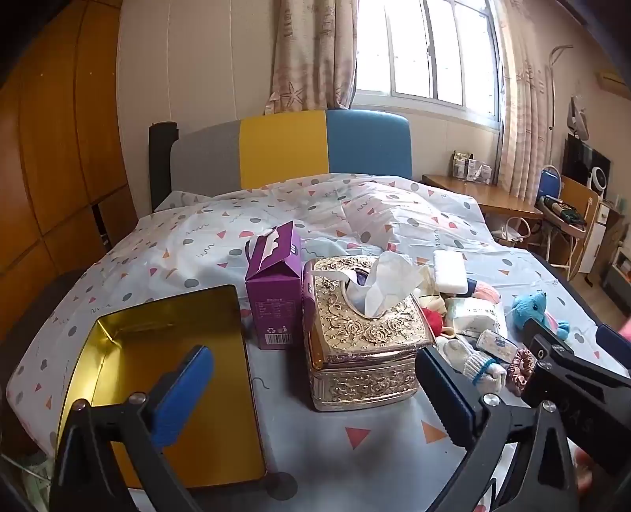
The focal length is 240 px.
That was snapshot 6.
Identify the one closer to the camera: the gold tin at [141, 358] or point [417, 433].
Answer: point [417, 433]
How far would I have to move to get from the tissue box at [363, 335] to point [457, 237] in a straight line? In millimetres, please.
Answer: 510
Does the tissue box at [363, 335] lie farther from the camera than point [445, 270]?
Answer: no
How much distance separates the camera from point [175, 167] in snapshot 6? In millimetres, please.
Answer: 951
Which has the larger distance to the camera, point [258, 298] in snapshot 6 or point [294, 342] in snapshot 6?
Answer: point [294, 342] in snapshot 6
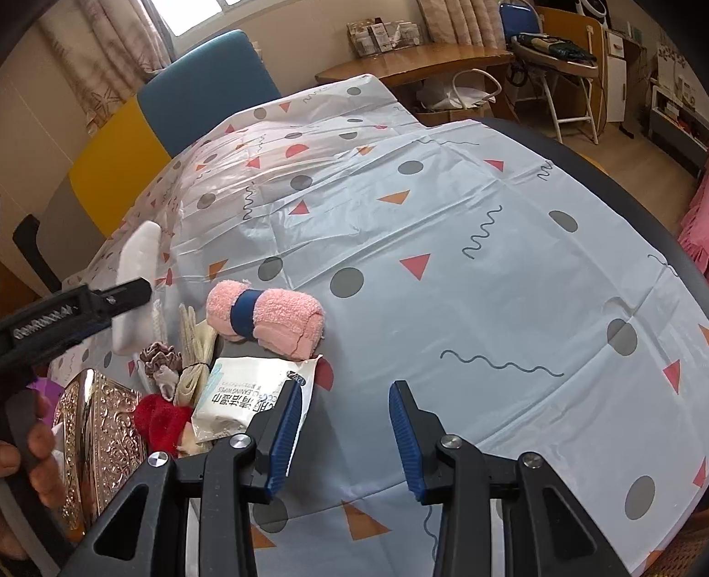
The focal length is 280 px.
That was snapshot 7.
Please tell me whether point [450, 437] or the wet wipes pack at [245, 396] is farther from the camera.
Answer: wet wipes pack at [245, 396]
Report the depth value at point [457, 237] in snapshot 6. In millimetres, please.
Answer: 555
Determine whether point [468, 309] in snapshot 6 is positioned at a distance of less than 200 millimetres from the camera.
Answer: no
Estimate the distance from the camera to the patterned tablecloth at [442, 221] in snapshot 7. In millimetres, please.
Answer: 254
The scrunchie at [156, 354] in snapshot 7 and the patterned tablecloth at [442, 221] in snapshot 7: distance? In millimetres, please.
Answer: 310
